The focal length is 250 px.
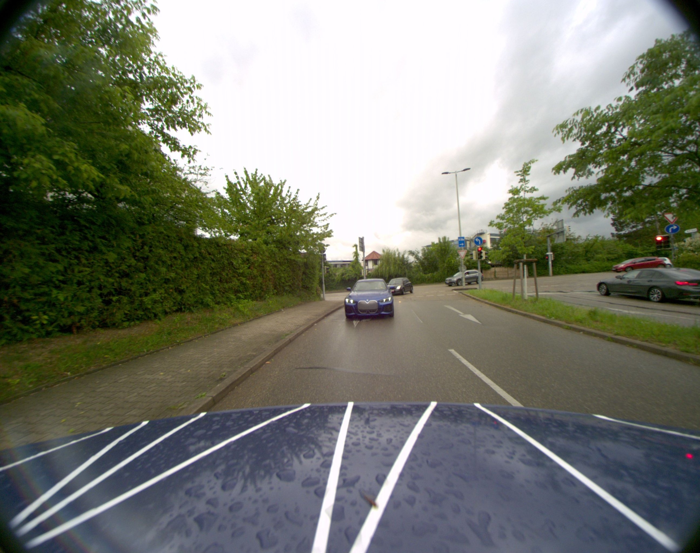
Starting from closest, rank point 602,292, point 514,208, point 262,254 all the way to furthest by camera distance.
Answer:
point 514,208
point 262,254
point 602,292

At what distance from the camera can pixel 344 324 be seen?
8682 millimetres

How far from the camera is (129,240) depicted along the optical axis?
5.57 meters

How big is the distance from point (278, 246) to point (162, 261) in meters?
9.58

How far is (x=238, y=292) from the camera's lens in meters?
9.50

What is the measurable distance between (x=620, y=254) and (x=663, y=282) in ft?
138

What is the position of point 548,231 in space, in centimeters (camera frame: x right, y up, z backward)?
(3527, 863, -4394)

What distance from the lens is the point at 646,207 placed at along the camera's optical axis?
16.5ft

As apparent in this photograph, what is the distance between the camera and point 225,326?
747cm

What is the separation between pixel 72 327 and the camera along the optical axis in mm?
4331

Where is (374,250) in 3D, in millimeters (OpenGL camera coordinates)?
(5304, 6594, -55982)

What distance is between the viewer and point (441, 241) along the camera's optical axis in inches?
1680

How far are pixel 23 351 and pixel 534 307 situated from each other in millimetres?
12844

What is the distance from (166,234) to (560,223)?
44039mm

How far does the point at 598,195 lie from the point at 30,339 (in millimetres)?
10518

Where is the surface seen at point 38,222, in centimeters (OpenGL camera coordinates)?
(-499, 90, -392)

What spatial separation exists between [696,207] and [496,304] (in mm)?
6736

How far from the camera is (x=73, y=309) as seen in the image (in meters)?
4.24

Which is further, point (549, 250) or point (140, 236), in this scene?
point (549, 250)

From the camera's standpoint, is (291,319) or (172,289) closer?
(172,289)

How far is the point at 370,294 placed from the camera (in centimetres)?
977

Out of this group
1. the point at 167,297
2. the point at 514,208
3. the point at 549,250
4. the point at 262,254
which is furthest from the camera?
the point at 549,250

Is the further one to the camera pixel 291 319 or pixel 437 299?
pixel 437 299
